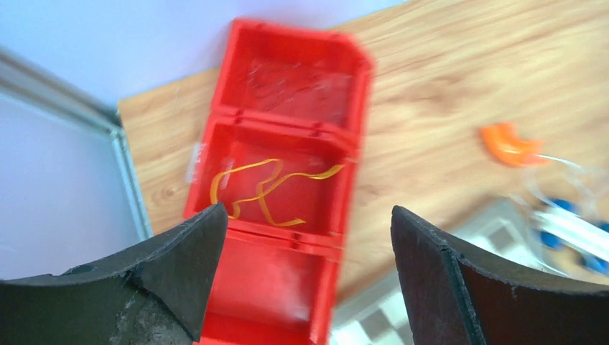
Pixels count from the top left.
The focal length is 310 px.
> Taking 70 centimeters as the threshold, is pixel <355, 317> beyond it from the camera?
nope
